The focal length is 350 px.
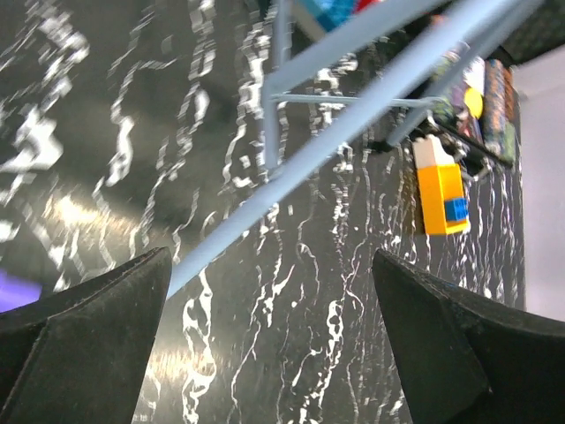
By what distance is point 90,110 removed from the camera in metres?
0.251

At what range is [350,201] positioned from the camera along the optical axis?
413 mm

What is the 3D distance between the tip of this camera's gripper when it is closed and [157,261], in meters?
0.047

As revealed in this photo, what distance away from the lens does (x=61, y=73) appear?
24.2 cm

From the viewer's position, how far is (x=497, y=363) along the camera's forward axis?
0.068 m

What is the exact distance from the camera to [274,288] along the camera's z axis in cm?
33.7

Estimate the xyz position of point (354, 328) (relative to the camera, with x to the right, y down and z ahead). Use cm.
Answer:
(9.1, 13.1, 40.0)

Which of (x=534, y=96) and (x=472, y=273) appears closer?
(x=472, y=273)

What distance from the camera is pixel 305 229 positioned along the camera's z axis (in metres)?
0.367

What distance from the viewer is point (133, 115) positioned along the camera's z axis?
27.0cm

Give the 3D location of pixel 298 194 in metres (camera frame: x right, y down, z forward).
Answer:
(0.024, -0.021, 0.365)

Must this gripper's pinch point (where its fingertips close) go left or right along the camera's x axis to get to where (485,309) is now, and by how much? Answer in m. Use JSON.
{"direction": "right", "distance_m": 0.053}

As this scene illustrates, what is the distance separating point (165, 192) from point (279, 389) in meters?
0.214

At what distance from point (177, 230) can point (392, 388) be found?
34.1 centimetres

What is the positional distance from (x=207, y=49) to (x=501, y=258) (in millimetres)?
652

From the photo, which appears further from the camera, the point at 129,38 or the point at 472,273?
the point at 472,273

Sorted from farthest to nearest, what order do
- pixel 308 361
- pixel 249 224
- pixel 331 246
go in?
pixel 331 246 → pixel 308 361 → pixel 249 224

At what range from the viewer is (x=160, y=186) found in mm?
278

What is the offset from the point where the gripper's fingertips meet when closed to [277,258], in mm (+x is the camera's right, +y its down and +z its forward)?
(4, 25, 193)

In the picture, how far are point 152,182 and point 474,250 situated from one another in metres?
0.554

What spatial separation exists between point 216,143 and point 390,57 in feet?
1.064

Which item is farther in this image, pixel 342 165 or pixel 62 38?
pixel 342 165

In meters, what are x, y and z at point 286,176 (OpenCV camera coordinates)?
(0.006, -0.021, 0.186)

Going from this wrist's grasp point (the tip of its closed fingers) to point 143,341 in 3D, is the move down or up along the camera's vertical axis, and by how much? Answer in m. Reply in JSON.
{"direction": "down", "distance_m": 0.026}

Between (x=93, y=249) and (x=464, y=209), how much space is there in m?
0.476

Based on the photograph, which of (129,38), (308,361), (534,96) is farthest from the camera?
(534,96)

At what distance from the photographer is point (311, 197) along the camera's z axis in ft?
1.233
